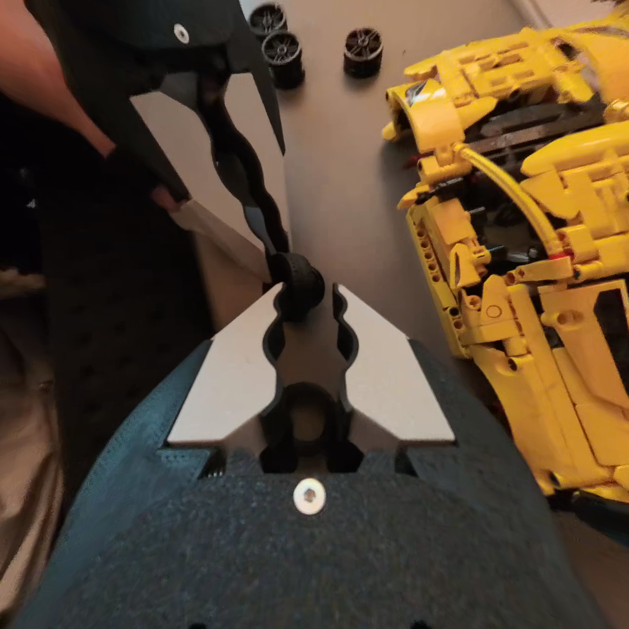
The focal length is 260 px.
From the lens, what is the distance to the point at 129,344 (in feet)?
0.547

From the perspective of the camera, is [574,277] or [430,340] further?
[430,340]

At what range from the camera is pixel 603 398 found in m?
0.106

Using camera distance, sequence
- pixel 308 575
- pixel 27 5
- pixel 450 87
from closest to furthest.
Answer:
1. pixel 308 575
2. pixel 27 5
3. pixel 450 87

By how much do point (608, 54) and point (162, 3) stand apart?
21.7 cm

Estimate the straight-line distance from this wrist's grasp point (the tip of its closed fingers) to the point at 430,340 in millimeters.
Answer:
83

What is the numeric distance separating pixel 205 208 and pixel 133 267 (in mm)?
89

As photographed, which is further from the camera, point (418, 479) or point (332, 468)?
point (332, 468)

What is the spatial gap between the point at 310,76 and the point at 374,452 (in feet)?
0.900

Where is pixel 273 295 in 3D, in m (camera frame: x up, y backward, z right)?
(0.009, -0.121, -0.019)

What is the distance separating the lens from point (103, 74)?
0.099 m

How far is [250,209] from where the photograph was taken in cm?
19.9

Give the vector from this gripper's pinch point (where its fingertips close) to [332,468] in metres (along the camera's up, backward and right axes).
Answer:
(-0.109, -0.009, 0.012)

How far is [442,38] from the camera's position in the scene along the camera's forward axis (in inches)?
8.15

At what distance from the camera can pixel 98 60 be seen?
0.097 meters

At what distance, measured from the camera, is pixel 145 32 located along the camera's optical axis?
10.4 cm

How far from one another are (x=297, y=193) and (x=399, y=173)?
76 millimetres

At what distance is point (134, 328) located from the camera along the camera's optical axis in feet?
0.555

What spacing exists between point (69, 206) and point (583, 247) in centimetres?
30.1

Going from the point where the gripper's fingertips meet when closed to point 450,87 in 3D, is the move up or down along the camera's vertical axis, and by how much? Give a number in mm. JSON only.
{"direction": "up", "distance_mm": 116}

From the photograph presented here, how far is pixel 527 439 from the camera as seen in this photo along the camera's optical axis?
0.116m

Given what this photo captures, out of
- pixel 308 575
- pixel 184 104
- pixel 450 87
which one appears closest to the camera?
pixel 308 575

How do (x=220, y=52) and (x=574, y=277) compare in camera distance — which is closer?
(x=574, y=277)

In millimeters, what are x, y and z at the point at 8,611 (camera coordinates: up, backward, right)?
(-205, -182, -212)

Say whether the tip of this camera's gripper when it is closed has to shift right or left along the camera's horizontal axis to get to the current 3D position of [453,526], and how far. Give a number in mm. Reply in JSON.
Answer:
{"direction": "right", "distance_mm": 25}

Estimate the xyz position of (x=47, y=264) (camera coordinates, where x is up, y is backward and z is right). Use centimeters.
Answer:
(3.4, -18.3, -18.6)

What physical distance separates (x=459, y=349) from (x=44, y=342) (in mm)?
295
